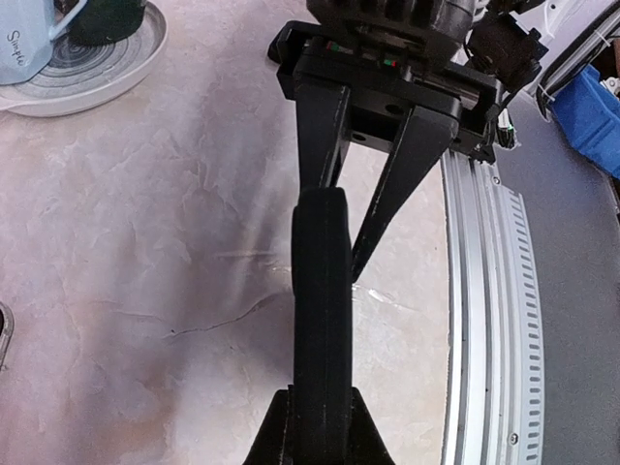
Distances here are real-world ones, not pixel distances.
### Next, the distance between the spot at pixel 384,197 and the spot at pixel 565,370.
Somewhere around 32.3cm.

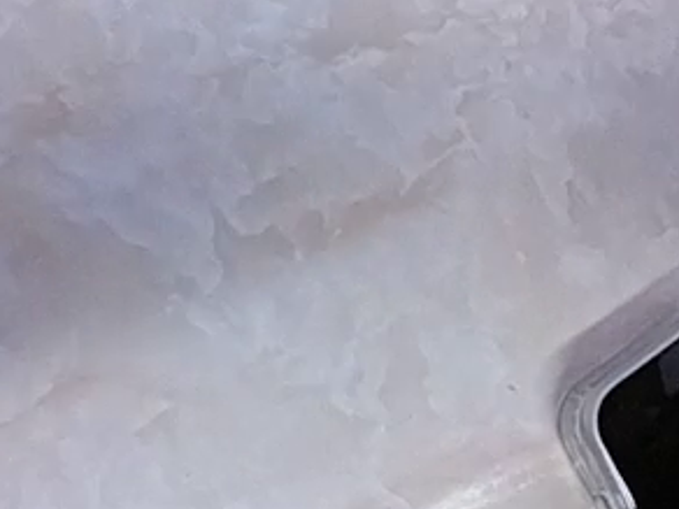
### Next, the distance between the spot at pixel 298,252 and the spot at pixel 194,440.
Somewhere around 5.9cm.

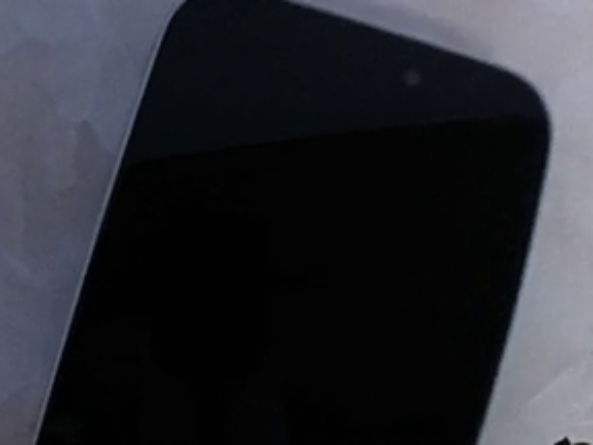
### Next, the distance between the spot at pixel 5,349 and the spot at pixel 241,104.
Somewhere around 5.8cm.

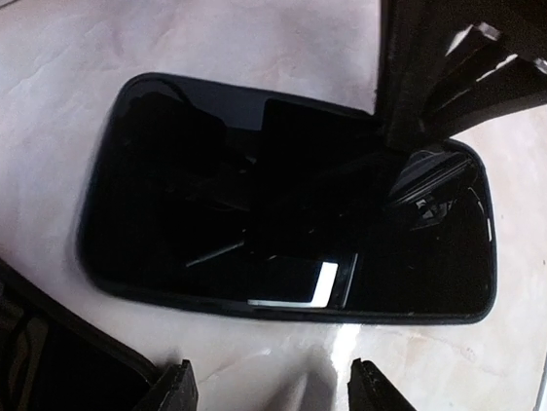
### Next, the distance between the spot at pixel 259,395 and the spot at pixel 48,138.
Somewhere around 12.0cm.

